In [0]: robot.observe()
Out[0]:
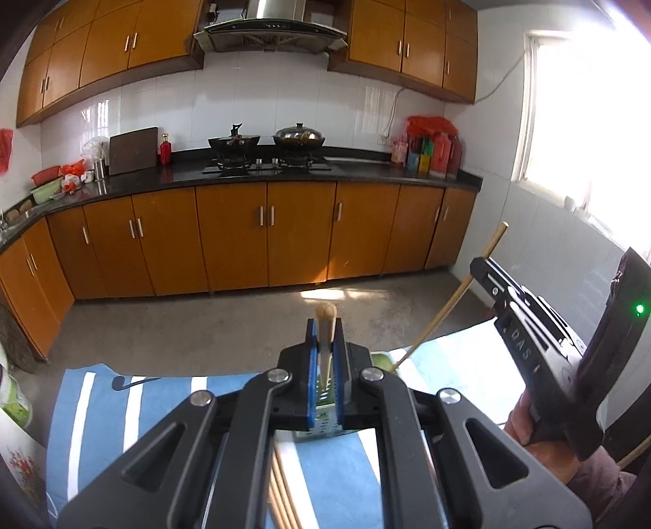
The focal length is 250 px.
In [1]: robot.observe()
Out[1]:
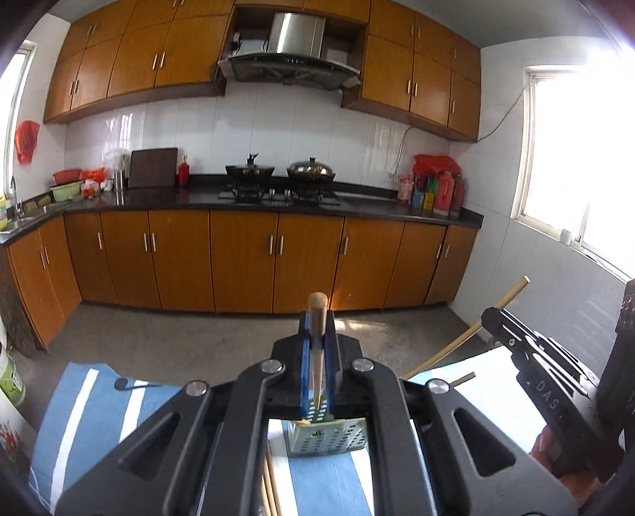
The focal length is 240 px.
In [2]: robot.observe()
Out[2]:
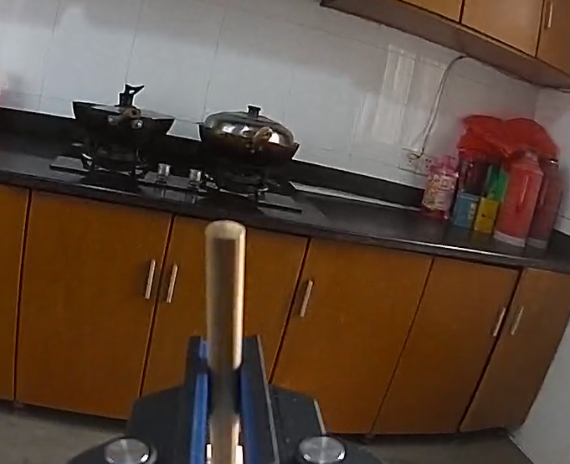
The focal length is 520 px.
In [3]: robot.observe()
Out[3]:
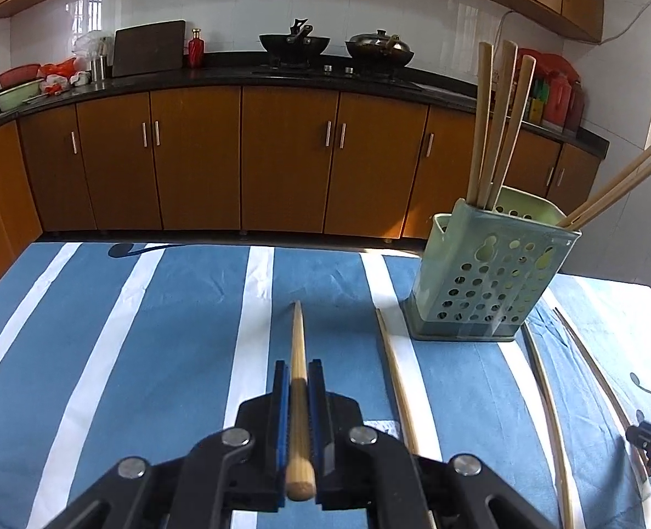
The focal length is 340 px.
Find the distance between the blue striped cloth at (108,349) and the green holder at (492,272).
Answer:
Roughly 0.34 m.
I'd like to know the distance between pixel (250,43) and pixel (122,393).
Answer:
Around 1.82 m.
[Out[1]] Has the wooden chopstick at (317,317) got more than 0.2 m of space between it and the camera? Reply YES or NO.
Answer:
NO
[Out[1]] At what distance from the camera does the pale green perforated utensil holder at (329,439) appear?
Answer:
Roughly 0.26 m from the viewpoint.
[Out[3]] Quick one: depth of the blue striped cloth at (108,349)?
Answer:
I'd estimate 0.24 m.
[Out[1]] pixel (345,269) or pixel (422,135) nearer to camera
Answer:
It's pixel (345,269).
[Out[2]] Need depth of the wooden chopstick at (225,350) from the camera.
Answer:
I'd say 0.10 m.
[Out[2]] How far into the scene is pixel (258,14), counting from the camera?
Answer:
It's roughly 1.76 m from the lens.
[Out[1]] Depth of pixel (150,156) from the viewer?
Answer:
1.39 m from the camera.
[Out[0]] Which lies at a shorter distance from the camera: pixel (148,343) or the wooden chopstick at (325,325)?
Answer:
The wooden chopstick at (325,325) is in front.
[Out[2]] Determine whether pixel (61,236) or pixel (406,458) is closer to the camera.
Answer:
The closer one is pixel (61,236).
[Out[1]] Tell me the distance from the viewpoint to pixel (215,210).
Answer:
I'd say 1.20 m.
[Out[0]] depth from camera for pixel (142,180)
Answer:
Close to 1.08 m.
